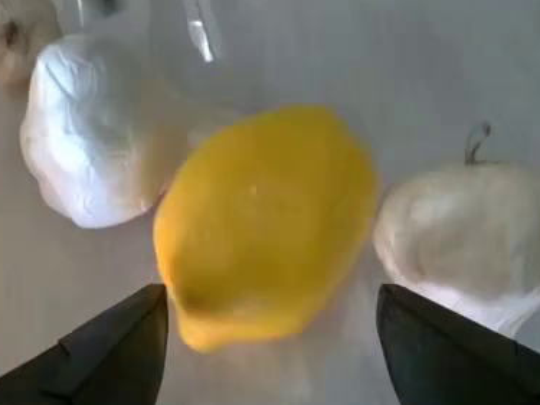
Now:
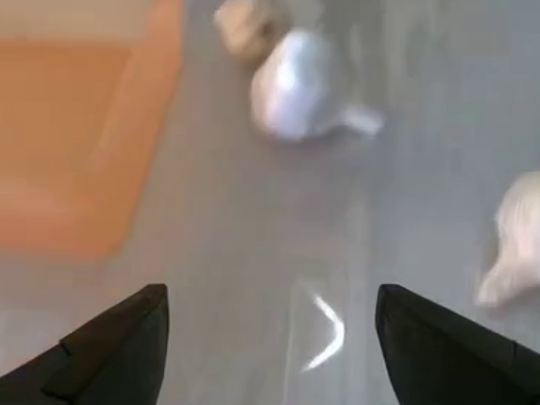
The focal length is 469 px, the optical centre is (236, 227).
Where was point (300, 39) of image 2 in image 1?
[53, 63]
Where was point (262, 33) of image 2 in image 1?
[8, 41]
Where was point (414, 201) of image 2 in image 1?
hidden
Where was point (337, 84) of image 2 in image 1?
[154, 118]
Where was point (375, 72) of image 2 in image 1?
[214, 50]
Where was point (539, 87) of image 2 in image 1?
[445, 11]
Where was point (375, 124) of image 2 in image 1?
hidden
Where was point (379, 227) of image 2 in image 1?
hidden
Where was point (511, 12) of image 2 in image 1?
out of view
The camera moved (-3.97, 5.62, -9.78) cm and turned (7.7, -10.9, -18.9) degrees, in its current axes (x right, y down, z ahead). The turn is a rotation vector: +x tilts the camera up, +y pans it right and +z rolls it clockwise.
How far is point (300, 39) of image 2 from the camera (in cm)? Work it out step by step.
Same point in image 1: (53, 63)
Lens distortion: small
Corrected for the turn = (53, 63) rotated by (-7.7, 10.9, 18.9) degrees = (201, 104)
Parallax in x = 201 − 300 = -99 px
Pixels from centre = 201 − 236 = -35 px
Depth = (focal length × move right − pixels from centre × move ahead) ÷ parallax = (469 × (-3.97) − (-35) × (-9.78)) ÷ (-99) = (-1861.93 − 342.3) ÷ (-99) = -2204.23 ÷ (-99) = 22.3 cm
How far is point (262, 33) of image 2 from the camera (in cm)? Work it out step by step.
Same point in image 1: (8, 41)
Lens distortion: small
Corrected for the turn = (8, 41) rotated by (-7.7, 10.9, 18.9) degrees = (170, 75)
Parallax in x = 170 − 262 = -92 px
Pixels from centre = 170 − 236 = -66 px
Depth = (focal length × move right − pixels from centre × move ahead) ÷ parallax = (469 × (-3.97) − (-66) × (-9.78)) ÷ (-92) = (-1861.93 − 645.48) ÷ (-92) = -2507.41 ÷ (-92) = 27.3 cm
